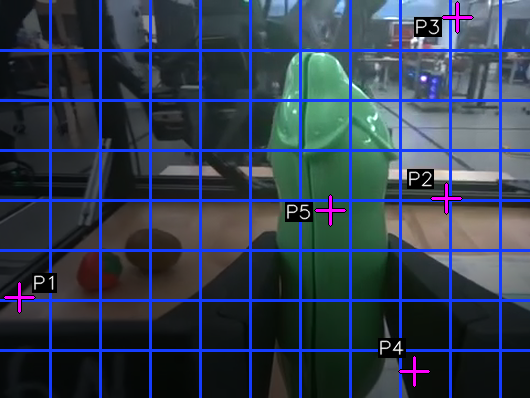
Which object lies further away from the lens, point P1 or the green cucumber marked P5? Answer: point P1
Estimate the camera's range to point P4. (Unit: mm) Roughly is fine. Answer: approximately 74 millimeters
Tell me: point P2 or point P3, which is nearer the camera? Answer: point P2
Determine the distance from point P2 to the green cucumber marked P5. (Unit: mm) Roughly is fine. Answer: approximately 577 millimeters
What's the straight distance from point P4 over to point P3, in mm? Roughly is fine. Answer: approximately 5601 millimeters
